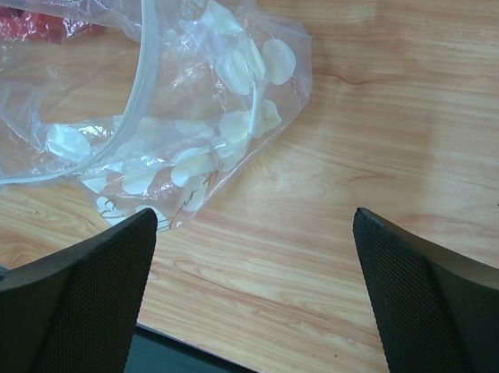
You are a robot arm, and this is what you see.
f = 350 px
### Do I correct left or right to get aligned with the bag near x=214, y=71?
left

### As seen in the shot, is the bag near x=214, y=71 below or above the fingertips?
above

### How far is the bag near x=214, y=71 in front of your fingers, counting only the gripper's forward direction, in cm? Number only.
10.5

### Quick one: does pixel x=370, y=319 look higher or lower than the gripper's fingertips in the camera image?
lower

